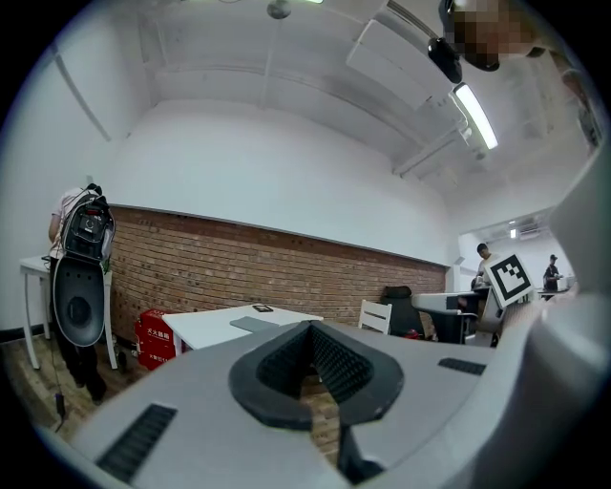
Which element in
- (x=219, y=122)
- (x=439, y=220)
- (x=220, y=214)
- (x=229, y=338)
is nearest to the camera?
(x=229, y=338)

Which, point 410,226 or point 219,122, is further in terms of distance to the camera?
point 410,226

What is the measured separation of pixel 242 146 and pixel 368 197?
156.2 centimetres

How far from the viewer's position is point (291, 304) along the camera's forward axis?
129.3cm

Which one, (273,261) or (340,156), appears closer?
(273,261)

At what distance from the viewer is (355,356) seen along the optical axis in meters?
0.061

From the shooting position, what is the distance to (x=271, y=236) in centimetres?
135.2

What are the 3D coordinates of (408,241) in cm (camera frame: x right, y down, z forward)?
(141.0, -7.0, 178.7)

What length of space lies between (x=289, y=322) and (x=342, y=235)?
3.184 feet

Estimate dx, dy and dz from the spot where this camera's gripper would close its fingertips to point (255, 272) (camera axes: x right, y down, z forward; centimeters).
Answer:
(-47.9, 18.7, 113.6)

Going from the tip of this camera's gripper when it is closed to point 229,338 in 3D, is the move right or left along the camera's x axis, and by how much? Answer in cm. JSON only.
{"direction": "left", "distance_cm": 32.7}

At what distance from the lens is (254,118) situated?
1351 mm

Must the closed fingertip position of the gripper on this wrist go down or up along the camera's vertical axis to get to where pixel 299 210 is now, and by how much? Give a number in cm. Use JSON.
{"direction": "up", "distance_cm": 39.0}

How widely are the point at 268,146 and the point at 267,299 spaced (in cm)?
156.2

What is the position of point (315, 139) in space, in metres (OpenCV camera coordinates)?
(0.098, -1.326, 1.559)

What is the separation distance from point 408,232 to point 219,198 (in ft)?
7.652

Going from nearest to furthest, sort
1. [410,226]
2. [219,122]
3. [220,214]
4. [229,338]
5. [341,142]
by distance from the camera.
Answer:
[229,338]
[220,214]
[219,122]
[341,142]
[410,226]

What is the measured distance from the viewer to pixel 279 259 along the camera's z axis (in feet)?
4.387

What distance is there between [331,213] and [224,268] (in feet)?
3.781

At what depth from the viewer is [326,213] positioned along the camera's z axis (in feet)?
4.693

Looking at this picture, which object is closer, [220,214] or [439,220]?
[220,214]

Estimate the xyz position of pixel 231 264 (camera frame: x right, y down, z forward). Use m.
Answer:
(-0.677, 0.161, 1.192)

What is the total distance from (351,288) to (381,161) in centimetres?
193.6

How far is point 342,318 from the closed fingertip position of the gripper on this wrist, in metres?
1.542

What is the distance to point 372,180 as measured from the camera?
1.746 meters

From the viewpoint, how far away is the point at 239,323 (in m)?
0.673

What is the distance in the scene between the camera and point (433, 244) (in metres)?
2.033
